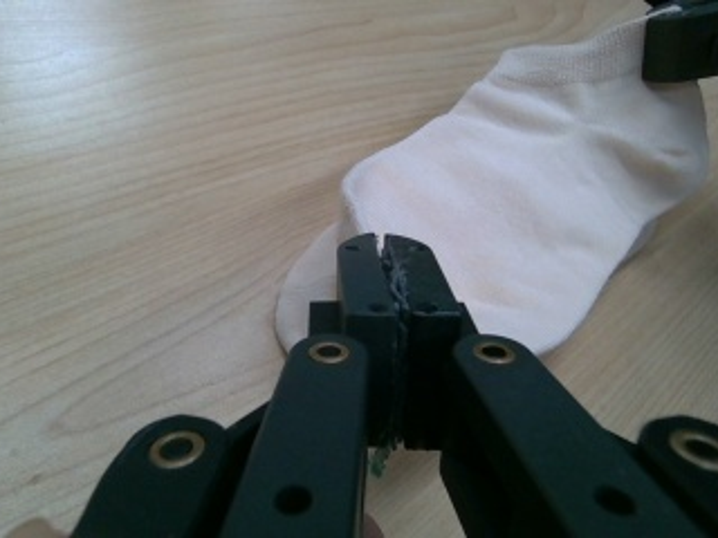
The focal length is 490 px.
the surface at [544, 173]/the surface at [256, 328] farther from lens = the surface at [544, 173]
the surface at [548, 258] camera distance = 18.2 cm
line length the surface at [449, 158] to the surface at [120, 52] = 13.3 cm
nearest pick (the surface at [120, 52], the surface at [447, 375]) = the surface at [447, 375]
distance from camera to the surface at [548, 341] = 16.4 cm
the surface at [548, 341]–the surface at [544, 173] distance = 6.6 cm
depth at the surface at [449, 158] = 18.6 cm
